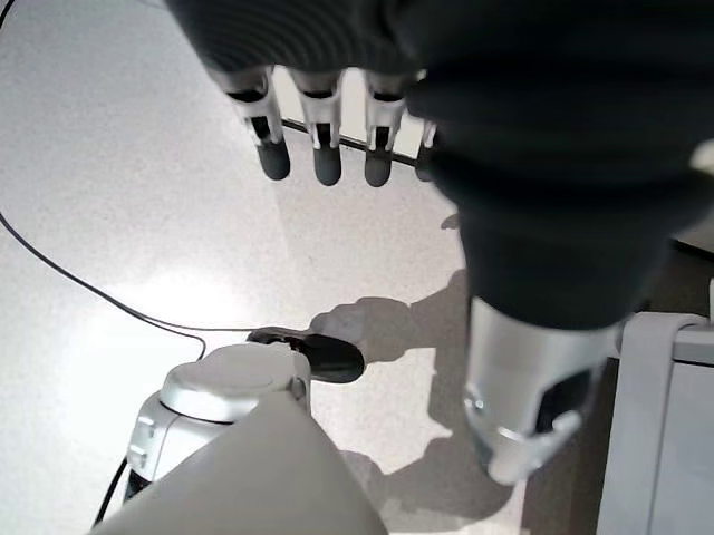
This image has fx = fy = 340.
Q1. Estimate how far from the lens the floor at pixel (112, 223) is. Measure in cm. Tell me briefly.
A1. The distance from the camera to the floor at pixel (112, 223) is 60.8 cm.

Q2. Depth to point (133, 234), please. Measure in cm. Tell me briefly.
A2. Point (133, 234) has a depth from the camera of 60.8 cm.

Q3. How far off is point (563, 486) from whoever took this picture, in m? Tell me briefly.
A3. Point (563, 486) is at a depth of 0.587 m.

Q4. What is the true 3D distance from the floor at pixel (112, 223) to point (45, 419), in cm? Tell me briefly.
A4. Point (45, 419) lies at a distance from the floor at pixel (112, 223) of about 33.1 cm.

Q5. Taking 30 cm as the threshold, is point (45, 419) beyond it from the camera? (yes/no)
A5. yes

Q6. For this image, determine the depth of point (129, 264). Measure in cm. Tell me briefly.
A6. Measured from the camera, point (129, 264) is 59.9 cm away.

